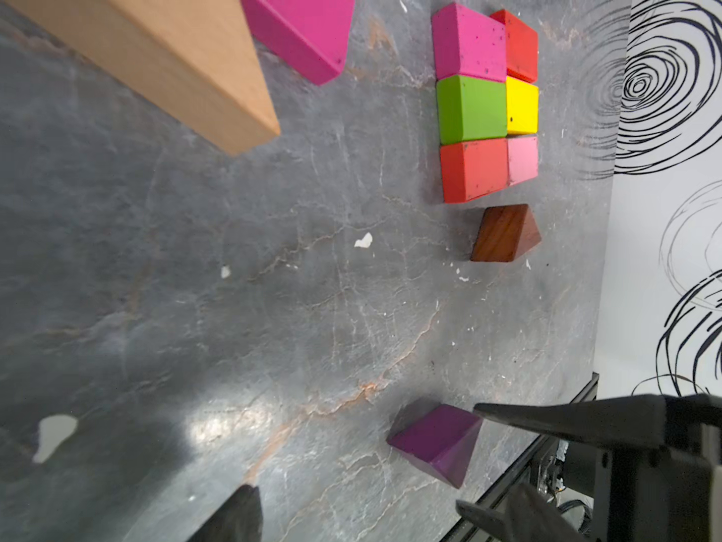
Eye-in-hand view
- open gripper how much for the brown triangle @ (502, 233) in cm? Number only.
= 4.3
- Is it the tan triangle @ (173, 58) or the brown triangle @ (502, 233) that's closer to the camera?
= tan triangle
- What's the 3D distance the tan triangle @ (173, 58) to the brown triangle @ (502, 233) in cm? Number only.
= 19.7
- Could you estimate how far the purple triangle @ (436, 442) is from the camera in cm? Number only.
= 17.9
